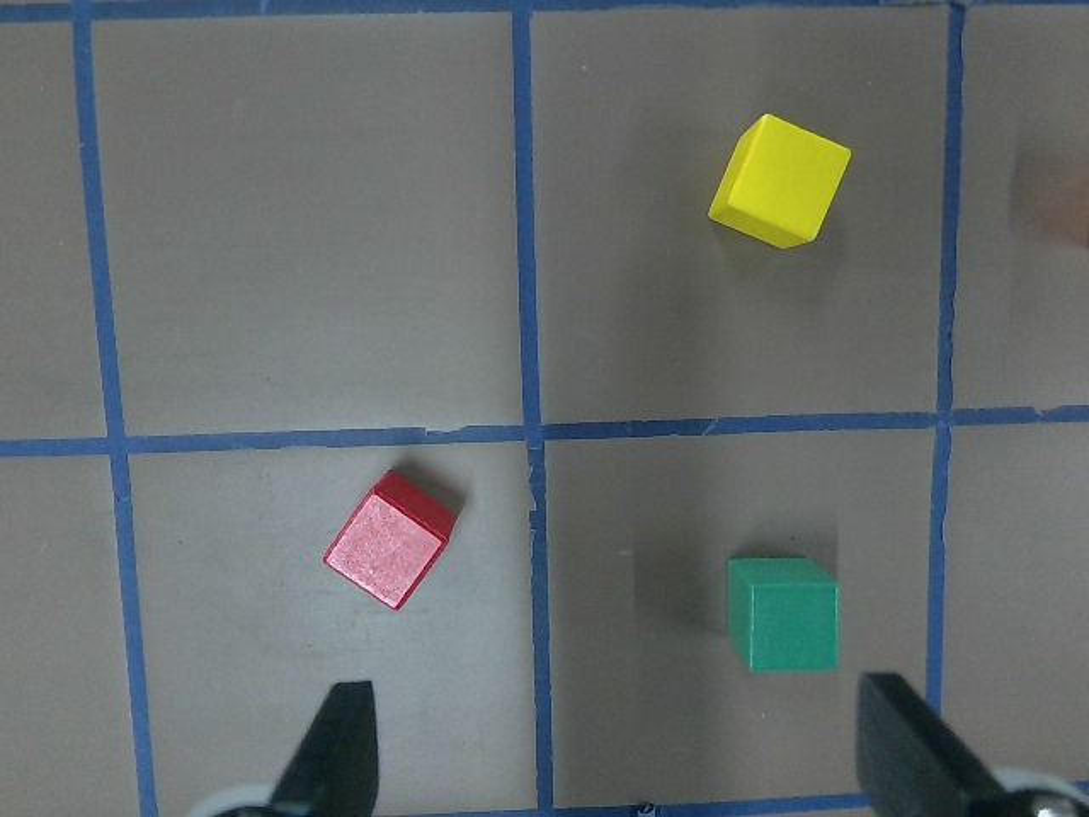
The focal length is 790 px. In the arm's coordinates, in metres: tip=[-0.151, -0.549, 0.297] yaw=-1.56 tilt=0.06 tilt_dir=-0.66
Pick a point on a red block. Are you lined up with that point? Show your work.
Red block: pixel (399, 528)
Going straight down, the gripper lands at: (555, 476)
Gap right in the picture ≈ -0.084 m
Gap up in the picture ≈ -0.017 m
Picture right, in the arm's axes = (cos(yaw), sin(yaw)) = (cos(-1.56), sin(-1.56)) = (0.011, -1.000)
Picture up, in the arm's axes = (-sin(yaw), cos(yaw)) = (1.000, 0.011)
Move = gap right × picture right + gap up × picture up = -0.084 × (0.011, -1.000) + (-0.017) × (1.000, 0.011) = (-0.018, 0.084) m
New position = tip + move = (-0.151, -0.549) + (-0.018, 0.084) = (-0.169, -0.465) m
Distance to move = √((-0.018)² + 0.084²) = 0.086 m
Lined up (within 0.02 m)? 0.086 ≥ 0.02, so no
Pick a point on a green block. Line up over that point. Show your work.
Green block: pixel (785, 599)
Going straight down, the gripper lands at: (555, 476)
Gap right in the picture ≈ 0.119 m
Gap up in the picture ≈ -0.063 m
Picture right, in the arm's axes = (cos(yaw), sin(yaw)) = (cos(-1.56), sin(-1.56)) = (0.011, -1.000)
Picture up, in the arm's axes = (-sin(yaw), cos(yaw)) = (1.000, 0.011)
Move = gap right × picture right + gap up × picture up = 0.119 × (0.011, -1.000) + (-0.063) × (1.000, 0.011) = (-0.062, -0.120) m
New position = tip + move = (-0.151, -0.549) + (-0.062, -0.120) = (-0.213, -0.669) m
Distance to move = √((-0.062)² + (-0.120)²) = 0.135 m
Already lined up (within 0.02 m)? 0.135 ≥ 0.02, so no
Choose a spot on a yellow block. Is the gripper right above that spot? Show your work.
Yellow block: pixel (785, 171)
Going straight down, the gripper lands at: (555, 476)
Gap right in the picture ≈ 0.118 m
Gap up in the picture ≈ 0.160 m
Picture right, in the arm's axes = (cos(yaw), sin(yaw)) = (cos(-1.56), sin(-1.56)) = (0.011, -1.000)
Picture up, in the arm's axes = (-sin(yaw), cos(yaw)) = (1.000, 0.011)
Move = gap right × picture right + gap up × picture up = 0.118 × (0.011, -1.000) + 0.160 × (1.000, 0.011) = (0.161, -0.116) m
New position = tip + move = (-0.151, -0.549) + (0.161, -0.116) = (0.010, -0.665) m
Distance to move = √(0.161² + (-0.116)²) = 0.198 m
Lined up (within 0.02 m)? 0.198 ≥ 0.02, so no
